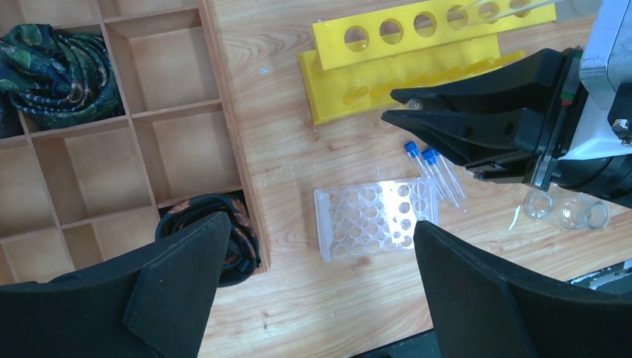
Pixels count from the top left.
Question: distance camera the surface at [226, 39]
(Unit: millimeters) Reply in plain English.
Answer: The camera is 338 mm from the surface at [226, 39].

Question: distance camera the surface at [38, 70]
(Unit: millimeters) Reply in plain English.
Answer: The camera is 253 mm from the surface at [38, 70].

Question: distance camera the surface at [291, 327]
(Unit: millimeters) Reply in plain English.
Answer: The camera is 382 mm from the surface at [291, 327].

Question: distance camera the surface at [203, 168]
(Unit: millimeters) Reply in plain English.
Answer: The camera is 345 mm from the surface at [203, 168].

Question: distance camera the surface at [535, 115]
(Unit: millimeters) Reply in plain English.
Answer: The camera is 172 mm from the surface at [535, 115].

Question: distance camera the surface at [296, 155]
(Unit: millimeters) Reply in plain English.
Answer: The camera is 363 mm from the surface at [296, 155].

